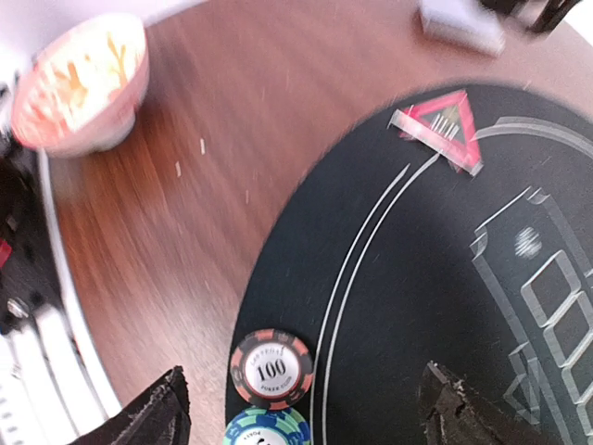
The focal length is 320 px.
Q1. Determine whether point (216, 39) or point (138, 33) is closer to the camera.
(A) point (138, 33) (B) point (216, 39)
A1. A

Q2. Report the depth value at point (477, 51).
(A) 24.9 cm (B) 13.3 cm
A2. A

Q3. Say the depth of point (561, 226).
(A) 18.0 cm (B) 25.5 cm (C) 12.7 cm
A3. A

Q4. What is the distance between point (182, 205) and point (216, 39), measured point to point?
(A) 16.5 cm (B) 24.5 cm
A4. A

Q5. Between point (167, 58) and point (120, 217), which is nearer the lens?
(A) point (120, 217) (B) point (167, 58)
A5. A

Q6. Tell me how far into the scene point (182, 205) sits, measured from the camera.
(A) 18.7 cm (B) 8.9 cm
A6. A

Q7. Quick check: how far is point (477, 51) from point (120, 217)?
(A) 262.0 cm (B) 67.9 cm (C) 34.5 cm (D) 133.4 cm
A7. C

